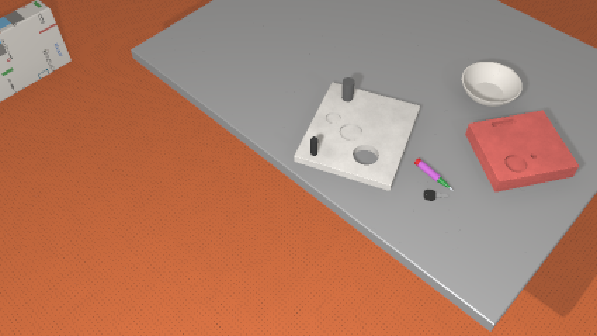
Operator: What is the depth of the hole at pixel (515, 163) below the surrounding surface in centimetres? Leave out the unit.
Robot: 0.9
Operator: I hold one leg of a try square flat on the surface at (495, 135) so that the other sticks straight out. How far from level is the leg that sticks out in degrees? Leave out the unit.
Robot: 90
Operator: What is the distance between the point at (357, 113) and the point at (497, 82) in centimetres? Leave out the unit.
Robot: 32.5
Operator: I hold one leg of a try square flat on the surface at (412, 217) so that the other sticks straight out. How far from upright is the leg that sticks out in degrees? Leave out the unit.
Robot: 0
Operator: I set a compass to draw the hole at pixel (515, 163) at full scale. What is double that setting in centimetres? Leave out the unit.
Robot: 4.2
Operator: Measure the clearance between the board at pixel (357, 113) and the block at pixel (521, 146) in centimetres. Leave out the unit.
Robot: 10.3
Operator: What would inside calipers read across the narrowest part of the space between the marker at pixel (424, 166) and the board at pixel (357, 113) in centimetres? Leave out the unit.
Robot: 2.6
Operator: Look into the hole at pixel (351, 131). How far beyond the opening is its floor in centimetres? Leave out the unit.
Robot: 0.6
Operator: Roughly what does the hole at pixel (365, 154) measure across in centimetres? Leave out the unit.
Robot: 5.1
